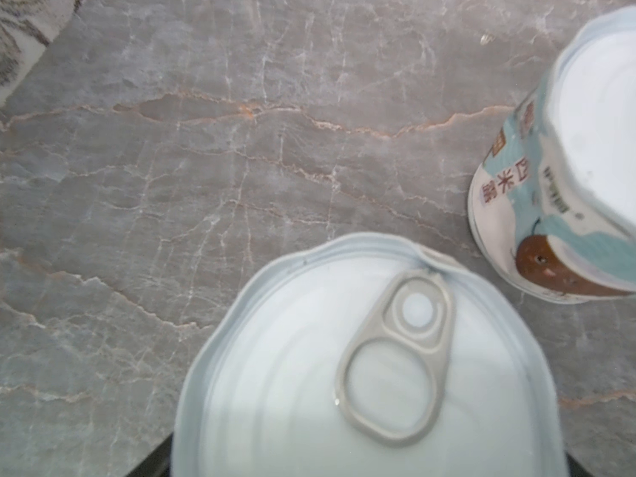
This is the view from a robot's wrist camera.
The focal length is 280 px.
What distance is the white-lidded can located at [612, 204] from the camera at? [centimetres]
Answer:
6.9 cm.
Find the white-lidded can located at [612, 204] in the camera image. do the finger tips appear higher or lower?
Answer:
Lower.
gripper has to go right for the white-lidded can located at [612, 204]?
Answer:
Yes.
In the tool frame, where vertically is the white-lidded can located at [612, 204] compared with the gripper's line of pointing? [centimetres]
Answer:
6.2 cm up.
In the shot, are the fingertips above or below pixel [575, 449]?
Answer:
Above.
